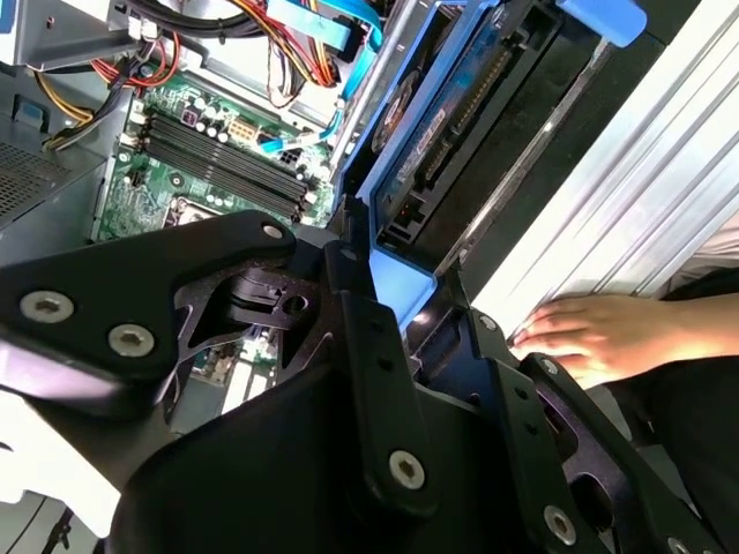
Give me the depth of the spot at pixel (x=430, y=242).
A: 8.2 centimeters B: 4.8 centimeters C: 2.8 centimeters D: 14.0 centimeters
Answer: D
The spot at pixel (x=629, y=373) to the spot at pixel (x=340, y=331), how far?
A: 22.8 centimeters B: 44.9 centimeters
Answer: B
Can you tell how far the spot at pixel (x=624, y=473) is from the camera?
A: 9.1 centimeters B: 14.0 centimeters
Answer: A
